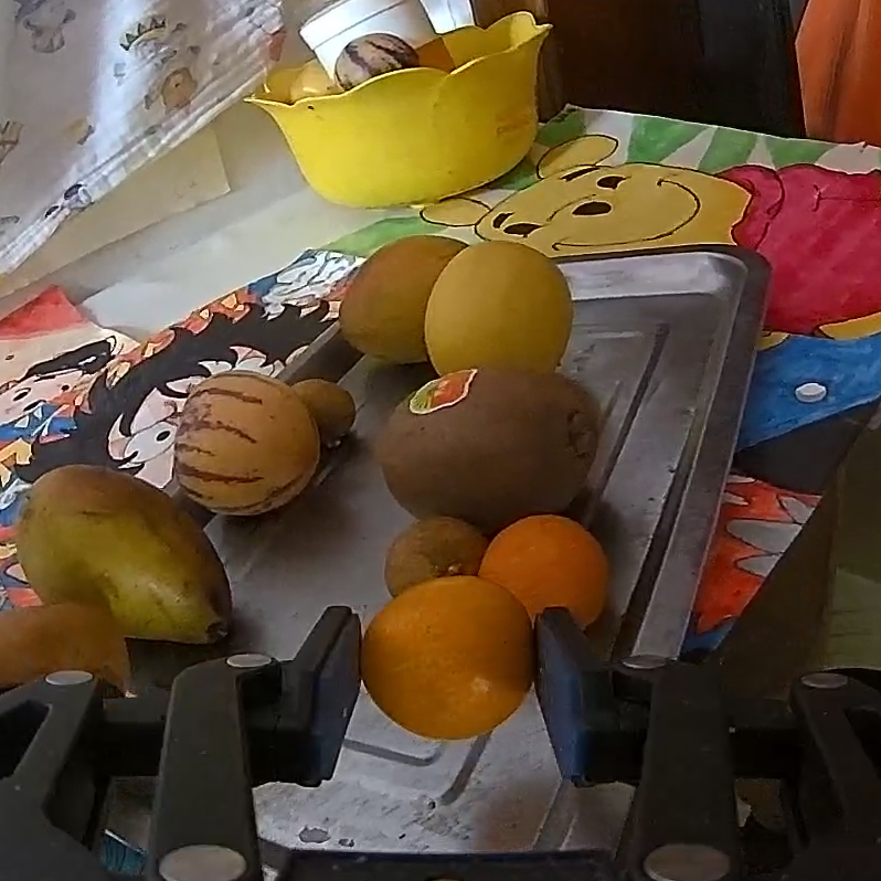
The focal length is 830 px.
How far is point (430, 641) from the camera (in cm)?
13.4
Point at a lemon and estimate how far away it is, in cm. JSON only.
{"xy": [497, 308], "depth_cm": 28.8}
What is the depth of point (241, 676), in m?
0.099
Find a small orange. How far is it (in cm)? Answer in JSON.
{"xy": [544, 565], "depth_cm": 20.1}
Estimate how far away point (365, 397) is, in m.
0.351
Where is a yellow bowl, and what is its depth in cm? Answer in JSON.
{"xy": [411, 138], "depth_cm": 48.5}
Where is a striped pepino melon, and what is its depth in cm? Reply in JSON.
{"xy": [243, 443], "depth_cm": 27.2}
